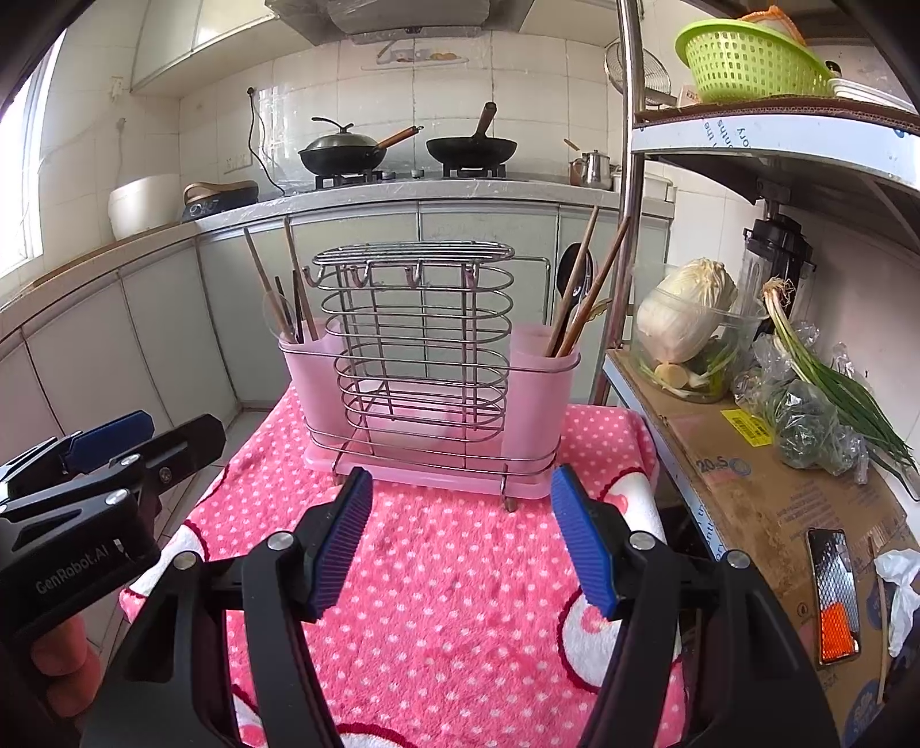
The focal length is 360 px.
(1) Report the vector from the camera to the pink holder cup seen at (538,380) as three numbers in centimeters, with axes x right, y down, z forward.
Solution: (5.9, 0.1, 26.9)
